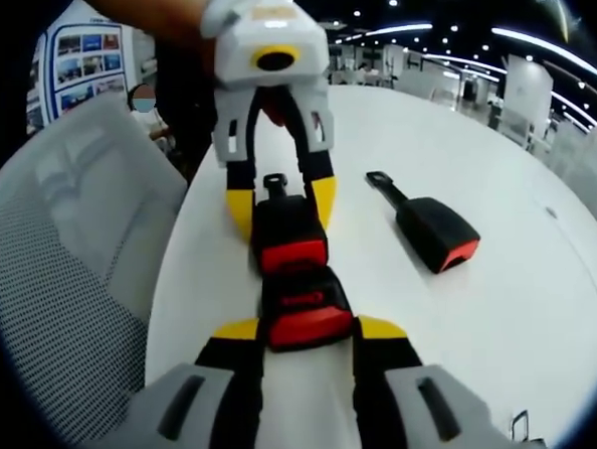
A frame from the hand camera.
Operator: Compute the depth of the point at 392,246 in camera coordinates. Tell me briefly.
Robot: Looks like 0.169 m.
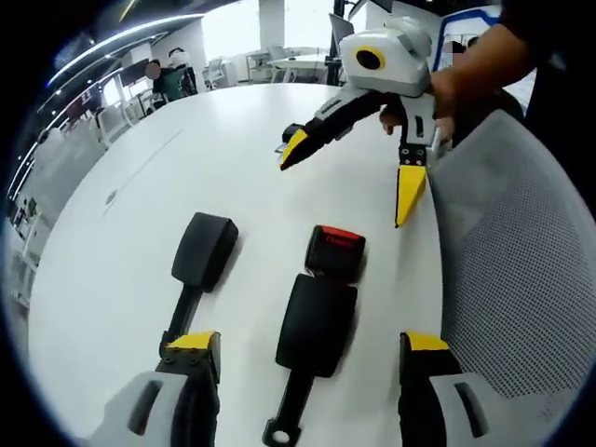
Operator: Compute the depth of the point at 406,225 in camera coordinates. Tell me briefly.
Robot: Looks like 0.217 m.
